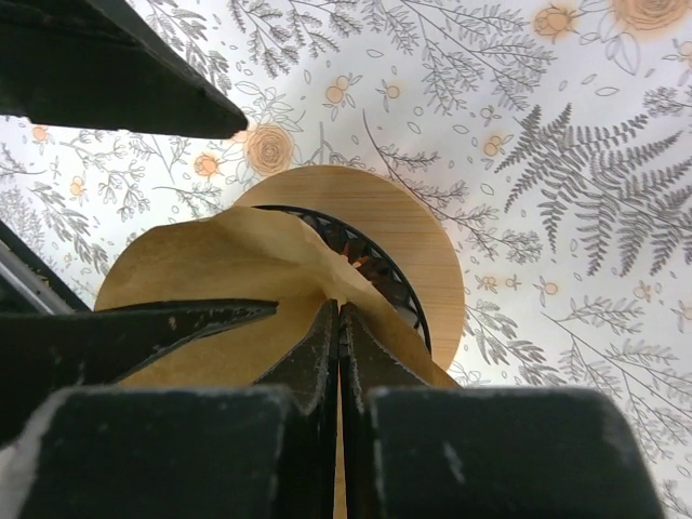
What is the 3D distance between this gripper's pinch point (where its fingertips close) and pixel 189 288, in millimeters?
50

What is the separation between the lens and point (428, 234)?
17.0 cm

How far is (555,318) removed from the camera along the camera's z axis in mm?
301

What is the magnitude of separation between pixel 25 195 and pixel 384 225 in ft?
1.26

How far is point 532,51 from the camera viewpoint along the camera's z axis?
10.65 inches

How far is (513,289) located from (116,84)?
27.2 centimetres

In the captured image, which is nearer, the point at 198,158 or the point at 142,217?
the point at 198,158

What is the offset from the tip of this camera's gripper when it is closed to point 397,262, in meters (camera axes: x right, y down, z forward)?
(0.024, -0.017, 0.026)

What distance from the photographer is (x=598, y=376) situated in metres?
0.30

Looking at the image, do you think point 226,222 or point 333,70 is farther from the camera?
point 333,70

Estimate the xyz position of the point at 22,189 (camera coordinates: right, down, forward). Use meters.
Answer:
(-0.299, -0.066, 0.390)

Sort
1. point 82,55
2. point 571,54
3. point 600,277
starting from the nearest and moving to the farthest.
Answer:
point 82,55 → point 571,54 → point 600,277

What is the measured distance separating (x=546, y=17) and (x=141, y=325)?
29.7cm

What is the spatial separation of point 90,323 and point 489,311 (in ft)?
0.92

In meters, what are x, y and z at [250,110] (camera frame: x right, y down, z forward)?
(-0.072, -0.115, 0.323)

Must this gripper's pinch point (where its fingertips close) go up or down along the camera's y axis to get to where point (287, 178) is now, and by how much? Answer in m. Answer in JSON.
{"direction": "up", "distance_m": 0.052}

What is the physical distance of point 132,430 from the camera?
32mm

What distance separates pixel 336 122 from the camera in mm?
309

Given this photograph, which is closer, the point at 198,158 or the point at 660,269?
the point at 660,269

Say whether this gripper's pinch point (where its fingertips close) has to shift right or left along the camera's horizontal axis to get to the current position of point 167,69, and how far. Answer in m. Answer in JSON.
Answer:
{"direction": "left", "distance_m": 0.047}

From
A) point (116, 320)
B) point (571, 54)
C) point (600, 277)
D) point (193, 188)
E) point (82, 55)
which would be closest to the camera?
point (116, 320)

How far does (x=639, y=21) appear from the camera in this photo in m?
0.25

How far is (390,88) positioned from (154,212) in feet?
0.73

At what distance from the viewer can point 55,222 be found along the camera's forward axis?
38.8cm

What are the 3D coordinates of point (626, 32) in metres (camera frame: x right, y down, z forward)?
(0.173, -0.139, 0.256)

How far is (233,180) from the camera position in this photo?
338mm

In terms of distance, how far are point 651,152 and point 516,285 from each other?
118 millimetres
